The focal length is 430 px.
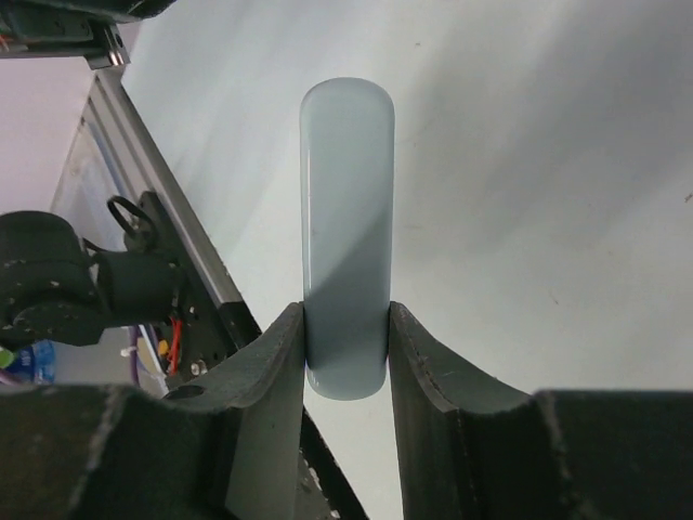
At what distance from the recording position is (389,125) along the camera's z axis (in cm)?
12.6

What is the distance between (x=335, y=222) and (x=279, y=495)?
79 mm

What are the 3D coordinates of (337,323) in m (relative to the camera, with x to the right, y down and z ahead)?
(-0.003, 0.022, 0.138)

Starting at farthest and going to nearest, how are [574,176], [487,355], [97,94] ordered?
[97,94]
[487,355]
[574,176]

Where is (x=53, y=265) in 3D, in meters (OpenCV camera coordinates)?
(-0.206, 0.007, 0.290)

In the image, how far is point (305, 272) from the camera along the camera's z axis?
5.38 inches

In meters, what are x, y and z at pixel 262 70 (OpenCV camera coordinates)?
(-0.065, -0.141, 0.318)

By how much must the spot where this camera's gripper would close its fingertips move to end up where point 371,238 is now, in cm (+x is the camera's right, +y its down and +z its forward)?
(0.9, -2.3, -1.7)

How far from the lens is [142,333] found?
422mm

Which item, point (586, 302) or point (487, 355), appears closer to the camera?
point (586, 302)

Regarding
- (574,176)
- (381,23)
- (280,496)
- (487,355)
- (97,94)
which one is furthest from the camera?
(97,94)

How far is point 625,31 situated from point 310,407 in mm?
266

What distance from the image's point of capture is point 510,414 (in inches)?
1.46

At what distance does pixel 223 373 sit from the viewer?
3.27 inches

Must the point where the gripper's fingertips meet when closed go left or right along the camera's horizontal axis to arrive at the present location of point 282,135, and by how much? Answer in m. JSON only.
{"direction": "left", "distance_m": 0.046}

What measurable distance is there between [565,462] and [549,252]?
0.179 metres

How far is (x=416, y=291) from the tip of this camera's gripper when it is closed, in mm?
93

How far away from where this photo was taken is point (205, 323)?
0.346 meters

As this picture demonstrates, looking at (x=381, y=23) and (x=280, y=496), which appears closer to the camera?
(x=280, y=496)

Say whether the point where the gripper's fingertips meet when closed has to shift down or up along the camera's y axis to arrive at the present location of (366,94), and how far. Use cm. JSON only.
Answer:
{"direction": "up", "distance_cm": 6.5}

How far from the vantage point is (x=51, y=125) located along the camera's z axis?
1.696 ft

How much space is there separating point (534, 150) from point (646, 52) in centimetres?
5.5

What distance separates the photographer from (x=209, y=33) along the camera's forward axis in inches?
14.39

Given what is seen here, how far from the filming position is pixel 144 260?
0.353 metres

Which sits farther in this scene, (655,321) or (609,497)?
(655,321)

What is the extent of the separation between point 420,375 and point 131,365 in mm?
430

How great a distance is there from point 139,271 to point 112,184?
200mm
